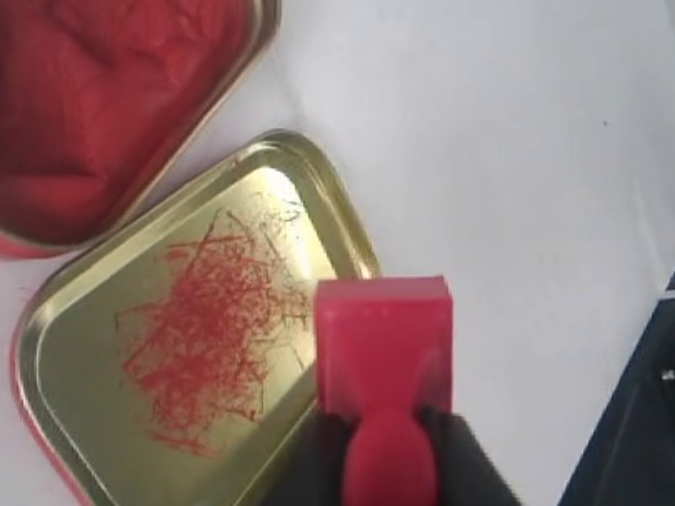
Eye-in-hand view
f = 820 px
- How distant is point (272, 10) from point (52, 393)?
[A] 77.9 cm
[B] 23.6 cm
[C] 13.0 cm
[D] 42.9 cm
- C
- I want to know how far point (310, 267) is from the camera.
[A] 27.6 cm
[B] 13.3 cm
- A
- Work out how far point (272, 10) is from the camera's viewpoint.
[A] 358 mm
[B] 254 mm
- B
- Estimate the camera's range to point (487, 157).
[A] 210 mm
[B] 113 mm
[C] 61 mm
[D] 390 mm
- D
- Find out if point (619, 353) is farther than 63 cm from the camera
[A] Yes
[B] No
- B
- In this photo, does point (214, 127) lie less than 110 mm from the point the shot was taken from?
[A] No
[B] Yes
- A
